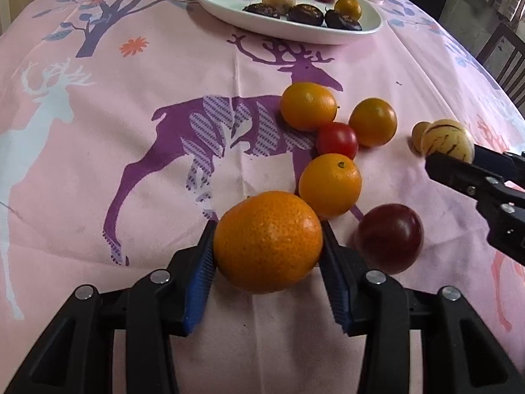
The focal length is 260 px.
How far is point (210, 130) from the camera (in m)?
0.181
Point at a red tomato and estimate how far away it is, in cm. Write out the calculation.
Position in the image: (337, 140)
Endpoints: (316, 136), (358, 142)
Apparent size = √((358 − 316)² + (142 − 136)²) = 42 px
Real size ≈ 2.9 cm
Distance from the camera = focal length × real size / apparent size = 260 × 2.9 / 42 = 18.0 cm
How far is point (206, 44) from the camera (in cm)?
23.6
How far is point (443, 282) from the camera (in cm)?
13.7
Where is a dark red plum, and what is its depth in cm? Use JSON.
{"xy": [390, 238], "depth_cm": 12.0}
